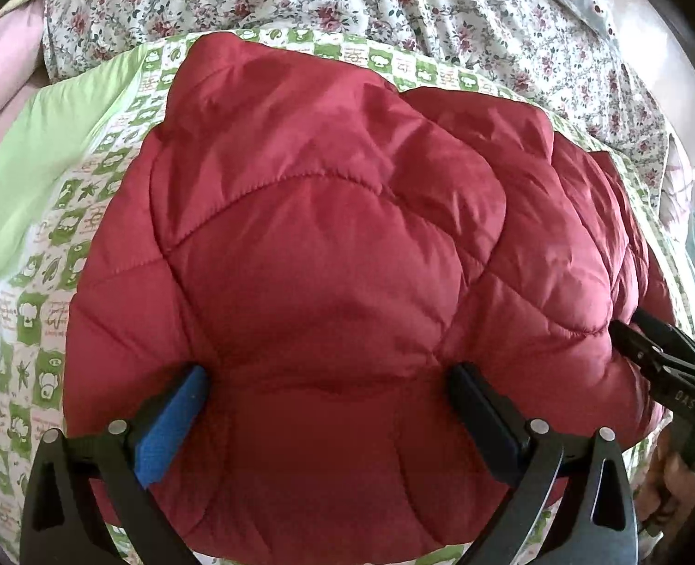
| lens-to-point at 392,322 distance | 9.7cm. |
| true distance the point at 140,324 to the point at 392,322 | 9.6cm. |
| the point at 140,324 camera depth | 8.9cm. |
